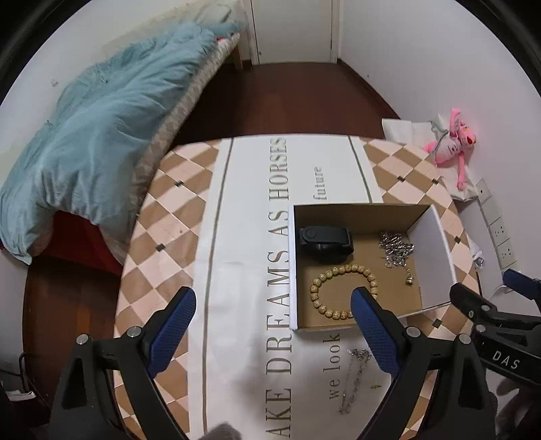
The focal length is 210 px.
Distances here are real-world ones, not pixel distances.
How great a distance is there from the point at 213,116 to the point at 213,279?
4.279ft

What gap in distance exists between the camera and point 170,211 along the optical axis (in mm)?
304

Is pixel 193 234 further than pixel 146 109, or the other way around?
pixel 146 109

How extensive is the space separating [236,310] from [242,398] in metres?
0.110

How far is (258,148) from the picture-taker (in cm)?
35.4

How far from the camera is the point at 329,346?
0.202 meters

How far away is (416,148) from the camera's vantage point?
0.343m

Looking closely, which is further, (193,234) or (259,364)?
(193,234)

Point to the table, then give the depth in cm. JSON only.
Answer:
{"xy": [189, 216], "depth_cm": 29.6}

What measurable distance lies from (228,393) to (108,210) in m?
0.337

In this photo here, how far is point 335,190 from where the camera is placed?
30.0 centimetres

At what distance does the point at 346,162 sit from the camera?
0.327m

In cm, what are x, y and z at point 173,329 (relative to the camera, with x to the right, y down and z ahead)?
(-4.5, 4.5, 7.9)

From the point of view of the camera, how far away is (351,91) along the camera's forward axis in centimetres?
132.0

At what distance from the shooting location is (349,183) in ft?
1.000

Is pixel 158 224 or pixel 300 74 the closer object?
pixel 158 224

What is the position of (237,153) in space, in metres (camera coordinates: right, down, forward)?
(-0.063, -0.137, 0.352)

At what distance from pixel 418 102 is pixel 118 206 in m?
1.342

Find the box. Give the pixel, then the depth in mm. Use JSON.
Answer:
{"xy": [292, 270], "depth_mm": 177}
